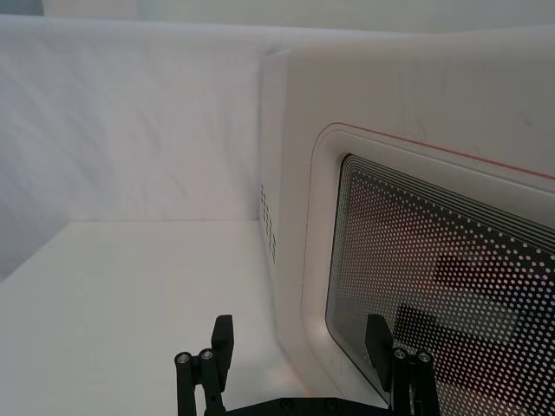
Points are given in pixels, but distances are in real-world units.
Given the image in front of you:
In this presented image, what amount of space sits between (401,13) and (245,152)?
37.6 cm

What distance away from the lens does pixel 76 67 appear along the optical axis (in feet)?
1.529

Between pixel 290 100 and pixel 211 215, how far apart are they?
394mm

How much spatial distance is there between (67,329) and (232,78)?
1.232 ft

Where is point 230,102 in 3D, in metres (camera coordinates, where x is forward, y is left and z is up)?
(0.512, 0.075, 0.157)

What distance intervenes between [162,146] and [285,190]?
348 millimetres

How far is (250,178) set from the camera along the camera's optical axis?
0.569 metres

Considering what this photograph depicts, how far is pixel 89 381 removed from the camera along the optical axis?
285mm

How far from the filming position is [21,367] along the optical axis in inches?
11.52

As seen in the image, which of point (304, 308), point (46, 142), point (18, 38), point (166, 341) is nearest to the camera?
point (304, 308)

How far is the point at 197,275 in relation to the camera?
435 mm

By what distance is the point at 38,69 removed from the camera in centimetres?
46.2

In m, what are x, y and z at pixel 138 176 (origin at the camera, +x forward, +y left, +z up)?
(0.544, 0.226, 0.051)

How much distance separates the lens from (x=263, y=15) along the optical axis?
0.567 m

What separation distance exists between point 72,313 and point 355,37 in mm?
504

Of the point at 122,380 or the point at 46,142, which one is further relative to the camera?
the point at 46,142

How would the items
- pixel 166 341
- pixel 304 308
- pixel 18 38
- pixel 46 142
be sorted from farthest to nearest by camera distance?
pixel 46 142 > pixel 18 38 > pixel 166 341 > pixel 304 308

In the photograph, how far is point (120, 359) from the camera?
1.009ft

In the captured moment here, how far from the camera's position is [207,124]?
20.54 inches

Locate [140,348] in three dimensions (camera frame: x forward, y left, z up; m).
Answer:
(0.320, 0.132, -0.132)

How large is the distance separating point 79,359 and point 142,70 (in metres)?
0.371

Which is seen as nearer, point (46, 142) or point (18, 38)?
point (18, 38)

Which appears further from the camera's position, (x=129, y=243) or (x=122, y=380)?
(x=129, y=243)
